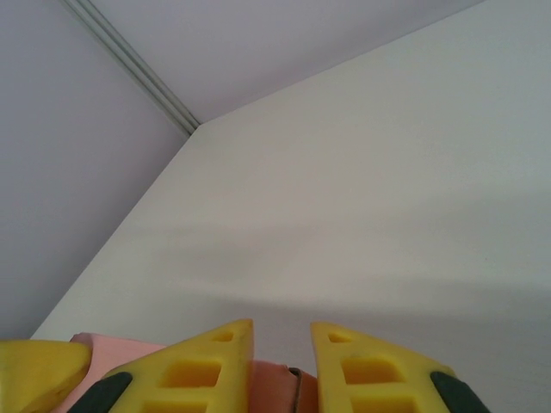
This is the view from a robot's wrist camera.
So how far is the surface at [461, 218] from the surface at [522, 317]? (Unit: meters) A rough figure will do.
~0.07 meters.
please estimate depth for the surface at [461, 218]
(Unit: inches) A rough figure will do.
~8 inches.
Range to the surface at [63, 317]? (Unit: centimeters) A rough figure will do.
~48 centimeters.
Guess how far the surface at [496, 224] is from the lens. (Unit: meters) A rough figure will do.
~0.19 meters.
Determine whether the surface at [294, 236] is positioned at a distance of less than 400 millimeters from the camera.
Yep.
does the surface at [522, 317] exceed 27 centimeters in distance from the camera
Nope.
